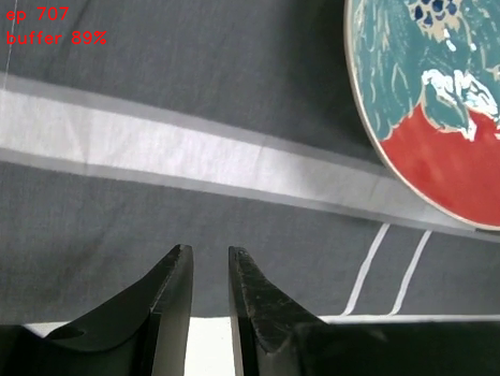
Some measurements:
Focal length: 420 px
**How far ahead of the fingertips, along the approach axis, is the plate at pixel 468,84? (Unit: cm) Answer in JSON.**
{"answer_cm": 12.8}

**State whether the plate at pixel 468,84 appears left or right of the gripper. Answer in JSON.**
{"answer": "right"}

